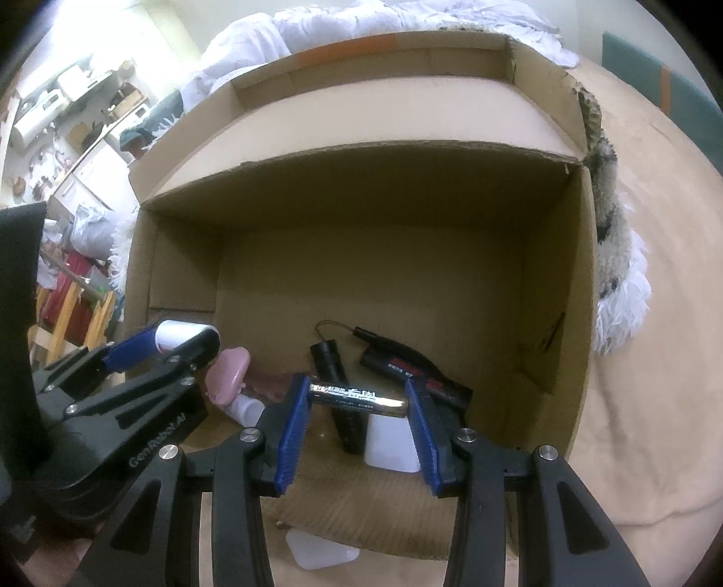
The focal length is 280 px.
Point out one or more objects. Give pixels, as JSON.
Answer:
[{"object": "beige cloth", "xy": [642, 407]}]

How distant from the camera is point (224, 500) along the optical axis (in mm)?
47

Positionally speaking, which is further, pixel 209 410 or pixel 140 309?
pixel 209 410

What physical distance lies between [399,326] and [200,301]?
185 millimetres

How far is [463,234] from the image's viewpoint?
18.3cm

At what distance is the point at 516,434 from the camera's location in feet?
0.46

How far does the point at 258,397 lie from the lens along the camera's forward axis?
0.730ft

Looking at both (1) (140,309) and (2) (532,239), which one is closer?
(2) (532,239)

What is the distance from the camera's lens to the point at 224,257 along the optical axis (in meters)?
0.25

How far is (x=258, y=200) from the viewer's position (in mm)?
162

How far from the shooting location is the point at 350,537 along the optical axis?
107mm

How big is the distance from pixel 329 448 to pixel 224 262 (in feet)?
0.65

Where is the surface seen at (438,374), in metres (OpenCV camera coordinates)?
(0.053, 0.041, 0.179)

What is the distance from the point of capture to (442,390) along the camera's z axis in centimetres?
17.1

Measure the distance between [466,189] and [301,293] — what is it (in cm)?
14.9

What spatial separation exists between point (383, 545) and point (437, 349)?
132 mm

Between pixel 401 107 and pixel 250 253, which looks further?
pixel 250 253

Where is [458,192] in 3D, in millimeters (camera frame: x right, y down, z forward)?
(51, -63, 128)
